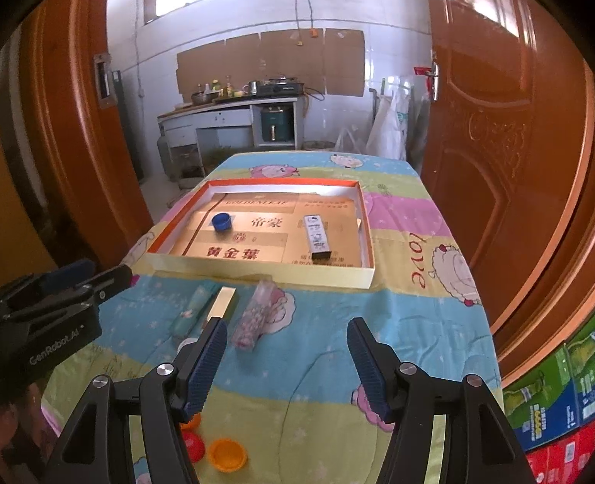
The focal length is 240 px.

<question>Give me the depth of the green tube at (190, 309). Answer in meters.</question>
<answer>0.239 meters.</answer>
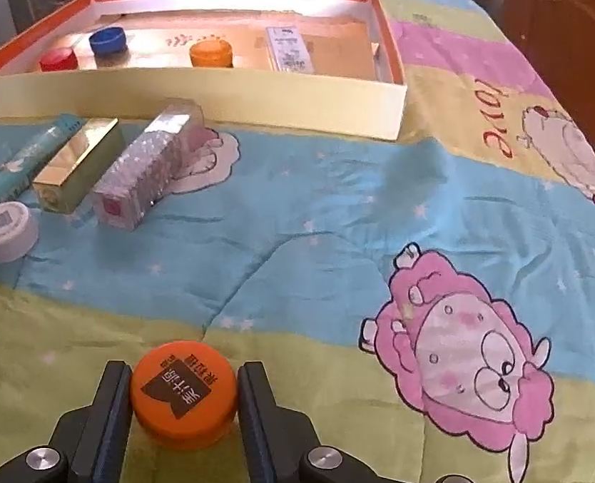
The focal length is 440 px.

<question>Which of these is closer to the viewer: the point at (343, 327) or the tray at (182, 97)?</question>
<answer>The point at (343, 327).</answer>
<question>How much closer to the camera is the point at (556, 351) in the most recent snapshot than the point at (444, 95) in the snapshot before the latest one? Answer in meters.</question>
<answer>0.539 meters.</answer>
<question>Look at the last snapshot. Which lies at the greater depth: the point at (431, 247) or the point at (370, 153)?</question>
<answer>The point at (370, 153).</answer>
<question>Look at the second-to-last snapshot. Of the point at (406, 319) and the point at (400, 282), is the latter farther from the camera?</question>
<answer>Yep.</answer>
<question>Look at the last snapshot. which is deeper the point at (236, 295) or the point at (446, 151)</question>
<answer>The point at (446, 151).</answer>
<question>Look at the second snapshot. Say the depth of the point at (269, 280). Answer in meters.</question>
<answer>0.164 meters.</answer>
